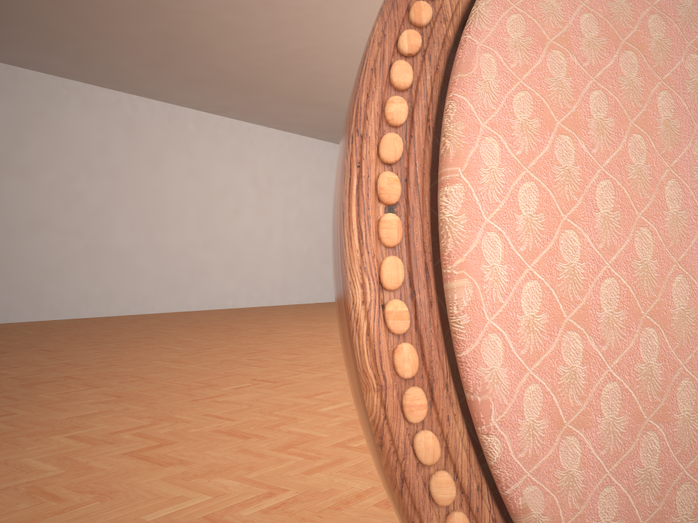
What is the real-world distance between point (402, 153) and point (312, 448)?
2.55 metres

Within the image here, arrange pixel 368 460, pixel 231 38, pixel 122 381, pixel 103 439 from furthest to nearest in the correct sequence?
pixel 231 38 → pixel 122 381 → pixel 103 439 → pixel 368 460

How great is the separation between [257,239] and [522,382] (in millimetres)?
13927

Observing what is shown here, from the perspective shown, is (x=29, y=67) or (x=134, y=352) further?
(x=29, y=67)

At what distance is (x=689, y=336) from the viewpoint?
8.2 inches

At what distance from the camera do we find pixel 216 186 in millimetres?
13095

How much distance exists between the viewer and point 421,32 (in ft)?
0.76

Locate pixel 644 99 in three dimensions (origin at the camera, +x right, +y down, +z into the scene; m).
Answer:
(0.10, -0.06, 0.22)

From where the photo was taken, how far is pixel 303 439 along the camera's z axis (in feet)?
9.13

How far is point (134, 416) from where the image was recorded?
3238 mm

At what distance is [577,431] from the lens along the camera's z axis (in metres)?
0.20

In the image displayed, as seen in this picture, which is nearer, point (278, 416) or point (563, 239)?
point (563, 239)

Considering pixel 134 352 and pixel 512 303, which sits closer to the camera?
pixel 512 303

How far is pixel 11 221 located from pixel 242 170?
502cm

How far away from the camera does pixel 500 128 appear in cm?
21

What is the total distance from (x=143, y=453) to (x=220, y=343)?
410cm

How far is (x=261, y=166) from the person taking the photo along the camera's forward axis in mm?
14112

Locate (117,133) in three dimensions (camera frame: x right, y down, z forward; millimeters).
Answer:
(-4115, -2278, 11320)

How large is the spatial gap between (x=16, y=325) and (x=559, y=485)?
10.4 meters

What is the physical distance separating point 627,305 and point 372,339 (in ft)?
0.27

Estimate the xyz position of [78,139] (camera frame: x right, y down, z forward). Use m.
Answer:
(-4.57, -2.06, 10.73)

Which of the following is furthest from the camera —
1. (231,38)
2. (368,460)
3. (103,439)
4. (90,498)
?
(231,38)

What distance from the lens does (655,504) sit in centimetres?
20
